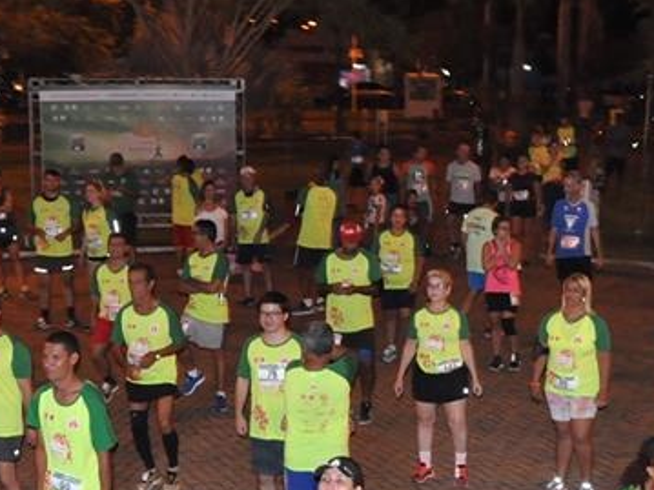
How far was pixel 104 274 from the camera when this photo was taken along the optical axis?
1277 cm

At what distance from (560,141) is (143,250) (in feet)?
26.0

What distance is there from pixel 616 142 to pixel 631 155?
34.2ft

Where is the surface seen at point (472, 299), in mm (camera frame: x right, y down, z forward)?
(1731, 649, 17053)

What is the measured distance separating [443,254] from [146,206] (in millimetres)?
5520

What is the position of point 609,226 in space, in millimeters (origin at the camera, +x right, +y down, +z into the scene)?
(5561, -374, 27991)

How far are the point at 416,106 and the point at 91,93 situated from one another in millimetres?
33771

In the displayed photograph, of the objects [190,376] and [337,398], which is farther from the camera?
[190,376]

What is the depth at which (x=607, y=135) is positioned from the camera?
33849 millimetres

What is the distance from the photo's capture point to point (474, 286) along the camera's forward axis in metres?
16.2

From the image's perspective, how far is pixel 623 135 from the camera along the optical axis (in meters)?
33.6

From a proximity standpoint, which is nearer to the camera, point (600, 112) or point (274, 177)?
point (274, 177)

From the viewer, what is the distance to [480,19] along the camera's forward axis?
65.6 m

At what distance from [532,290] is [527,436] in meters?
7.32

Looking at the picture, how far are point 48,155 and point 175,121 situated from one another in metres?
2.21

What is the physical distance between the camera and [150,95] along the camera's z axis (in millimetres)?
25468

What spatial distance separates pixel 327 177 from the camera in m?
17.7

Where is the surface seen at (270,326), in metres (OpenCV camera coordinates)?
(-0.36, 0.54, 9.48)

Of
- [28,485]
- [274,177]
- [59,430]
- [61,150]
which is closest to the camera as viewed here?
[59,430]

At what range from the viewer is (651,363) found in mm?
16087

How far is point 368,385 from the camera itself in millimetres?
13565

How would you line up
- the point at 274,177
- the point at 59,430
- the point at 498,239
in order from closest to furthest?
the point at 59,430
the point at 498,239
the point at 274,177

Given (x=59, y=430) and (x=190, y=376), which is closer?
(x=59, y=430)
